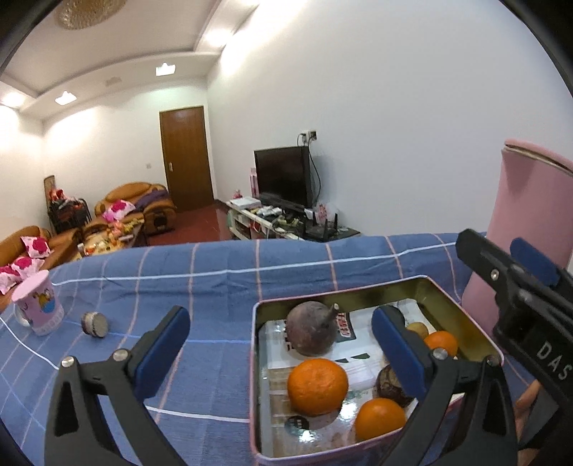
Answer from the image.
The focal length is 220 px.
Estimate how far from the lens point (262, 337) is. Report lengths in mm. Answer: 212
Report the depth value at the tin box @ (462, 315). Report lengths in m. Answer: 0.149
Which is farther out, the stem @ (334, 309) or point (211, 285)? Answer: point (211, 285)
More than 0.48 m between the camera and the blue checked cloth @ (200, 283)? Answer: No.
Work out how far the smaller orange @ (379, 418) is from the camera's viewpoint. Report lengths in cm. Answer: 10.1
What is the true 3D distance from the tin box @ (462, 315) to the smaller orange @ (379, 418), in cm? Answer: 12.9
